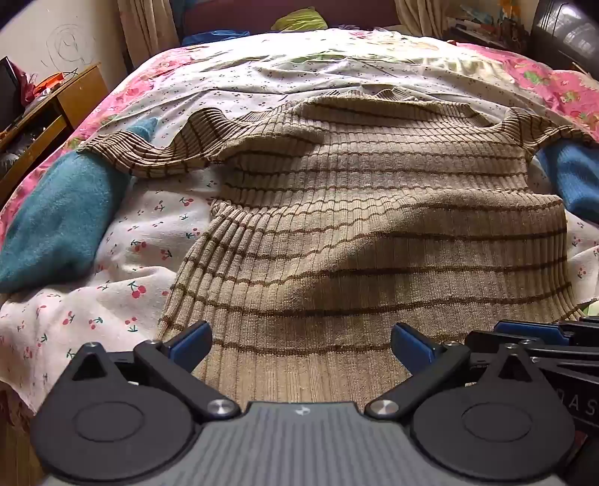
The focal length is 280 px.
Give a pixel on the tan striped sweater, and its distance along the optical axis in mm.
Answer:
[337, 224], 232 mm

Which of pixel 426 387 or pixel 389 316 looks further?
pixel 389 316

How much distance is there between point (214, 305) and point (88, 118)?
856 millimetres

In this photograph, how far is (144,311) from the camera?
0.584 feet

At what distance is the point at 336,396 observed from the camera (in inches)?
6.01

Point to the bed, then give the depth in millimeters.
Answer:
[124,224], 283 millimeters

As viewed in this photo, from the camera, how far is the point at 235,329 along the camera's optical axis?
7.16 inches

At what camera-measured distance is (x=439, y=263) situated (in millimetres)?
195

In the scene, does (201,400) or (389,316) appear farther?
(389,316)

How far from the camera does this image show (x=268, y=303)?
0.194m

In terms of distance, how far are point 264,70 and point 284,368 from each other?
625mm

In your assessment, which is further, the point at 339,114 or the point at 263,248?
the point at 339,114

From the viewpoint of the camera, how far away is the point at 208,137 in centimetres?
31.6

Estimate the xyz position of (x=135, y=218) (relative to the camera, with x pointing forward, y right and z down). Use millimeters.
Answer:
(293, -202, -50)

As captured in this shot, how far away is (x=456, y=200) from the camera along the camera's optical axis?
209 mm

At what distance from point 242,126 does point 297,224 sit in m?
0.171

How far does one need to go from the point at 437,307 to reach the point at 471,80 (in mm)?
587

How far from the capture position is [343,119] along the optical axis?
35.7 cm

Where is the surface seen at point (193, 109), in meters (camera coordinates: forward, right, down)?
(0.426, -0.195, -0.271)
